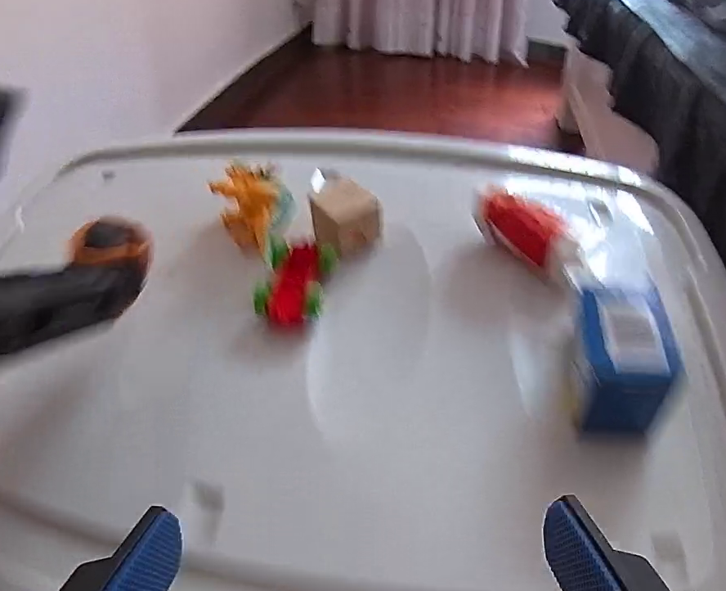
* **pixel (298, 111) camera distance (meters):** 1.436
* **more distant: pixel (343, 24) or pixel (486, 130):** pixel (343, 24)
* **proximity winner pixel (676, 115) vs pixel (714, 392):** pixel (714, 392)
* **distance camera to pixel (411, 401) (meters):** 0.256
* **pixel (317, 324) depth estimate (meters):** 0.297
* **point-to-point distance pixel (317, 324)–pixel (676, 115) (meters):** 0.457
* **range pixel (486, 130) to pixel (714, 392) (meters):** 1.204
